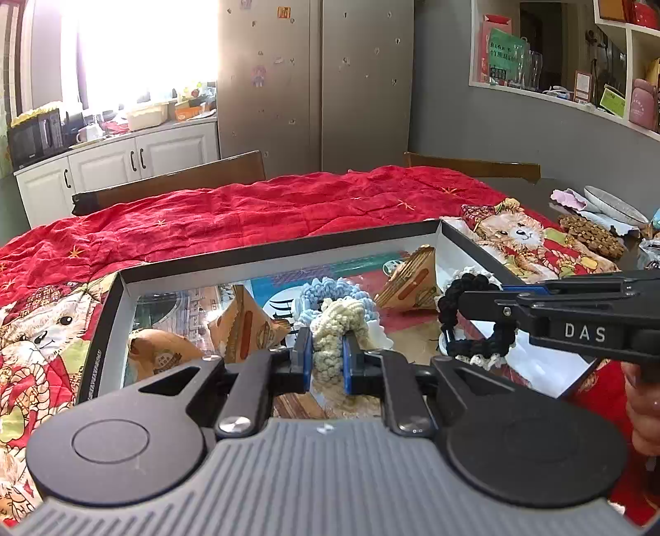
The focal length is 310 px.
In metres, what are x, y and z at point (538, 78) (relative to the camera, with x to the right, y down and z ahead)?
(0.834, -0.726, 0.829)

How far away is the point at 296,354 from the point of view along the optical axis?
0.113 meters

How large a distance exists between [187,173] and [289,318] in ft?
1.768

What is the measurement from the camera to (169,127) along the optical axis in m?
1.360

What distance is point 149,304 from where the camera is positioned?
9.11 inches

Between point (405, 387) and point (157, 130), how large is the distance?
1.727 meters

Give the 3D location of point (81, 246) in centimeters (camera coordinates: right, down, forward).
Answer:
(-33.1, -2.1, 31.6)

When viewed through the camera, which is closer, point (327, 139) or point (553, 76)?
point (327, 139)

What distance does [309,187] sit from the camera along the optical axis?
48.0 cm

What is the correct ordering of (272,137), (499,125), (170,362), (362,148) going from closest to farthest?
(170,362) → (499,125) → (272,137) → (362,148)

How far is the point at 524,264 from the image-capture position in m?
0.310

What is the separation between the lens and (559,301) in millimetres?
125

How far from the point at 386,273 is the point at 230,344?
160 millimetres

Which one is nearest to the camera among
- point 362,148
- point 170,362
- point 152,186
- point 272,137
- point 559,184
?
point 170,362

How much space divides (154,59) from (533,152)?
2.164 metres

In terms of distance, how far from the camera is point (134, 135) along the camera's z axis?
4.281 feet

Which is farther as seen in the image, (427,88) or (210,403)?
(427,88)

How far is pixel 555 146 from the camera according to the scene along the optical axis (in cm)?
75.9

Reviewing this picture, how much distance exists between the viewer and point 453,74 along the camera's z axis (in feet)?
3.629

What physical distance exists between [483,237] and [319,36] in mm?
1186

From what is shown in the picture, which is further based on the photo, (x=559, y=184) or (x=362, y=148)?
(x=362, y=148)

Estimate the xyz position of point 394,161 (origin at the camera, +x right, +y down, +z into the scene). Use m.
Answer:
(0.339, -0.508, 1.466)

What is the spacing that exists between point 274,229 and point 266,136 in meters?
1.017
